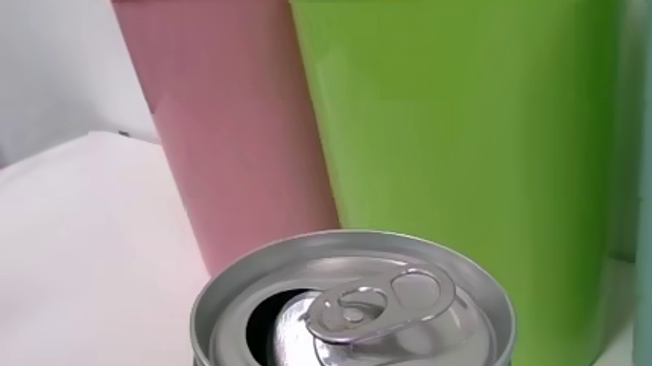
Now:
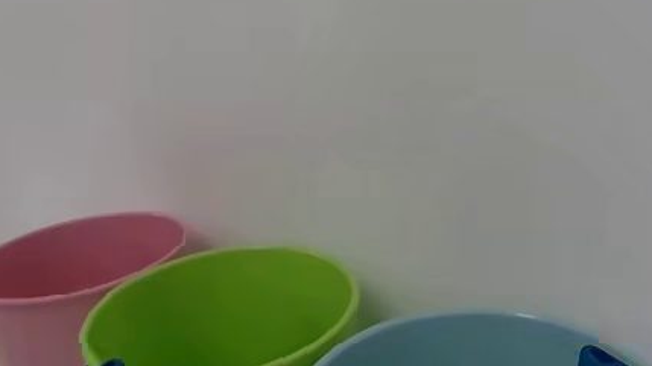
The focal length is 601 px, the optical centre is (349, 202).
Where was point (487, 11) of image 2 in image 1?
out of view
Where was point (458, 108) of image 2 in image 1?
out of view
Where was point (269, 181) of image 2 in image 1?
out of view
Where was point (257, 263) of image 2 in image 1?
out of view
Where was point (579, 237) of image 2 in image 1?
out of view
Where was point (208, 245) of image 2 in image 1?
out of view
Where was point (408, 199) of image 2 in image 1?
out of view
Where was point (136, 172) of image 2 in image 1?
out of view
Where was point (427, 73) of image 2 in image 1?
out of view
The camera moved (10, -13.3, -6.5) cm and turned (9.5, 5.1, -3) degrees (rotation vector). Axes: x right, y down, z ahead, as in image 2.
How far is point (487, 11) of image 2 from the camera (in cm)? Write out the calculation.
Match in image 1: out of view, so can't triangulate
Depth ≈ 31.4 cm
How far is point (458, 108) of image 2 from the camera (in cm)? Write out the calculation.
Match in image 1: out of view, so can't triangulate
Depth ≈ 34.0 cm
